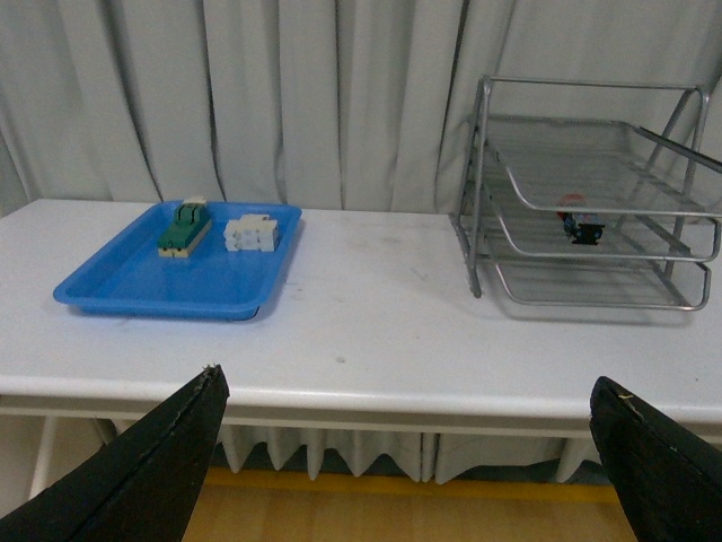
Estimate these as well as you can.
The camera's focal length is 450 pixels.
Operator: From where the camera stands, is the point at (329,436) or the point at (231,78) closer?
a) the point at (231,78) b) the point at (329,436)
Robot: a) the point at (231,78)
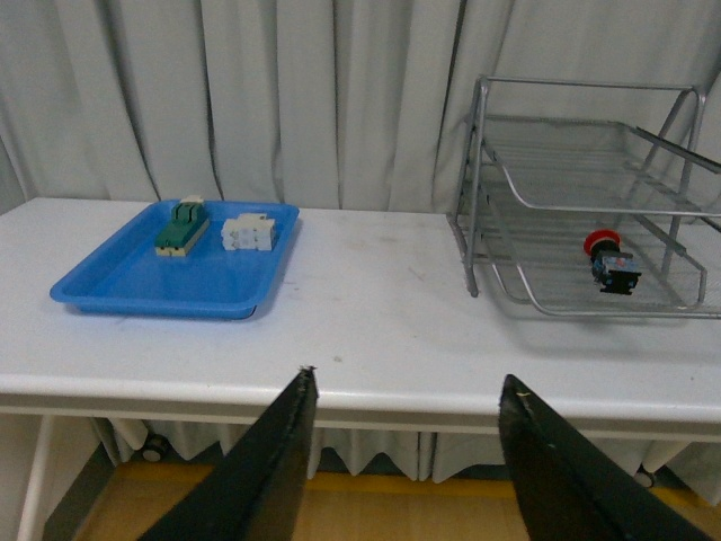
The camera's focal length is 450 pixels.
Operator: From where the camera stands, is the point at (323,245) or the point at (368,404) closer?
a) the point at (368,404) b) the point at (323,245)
Robot: a) the point at (368,404)
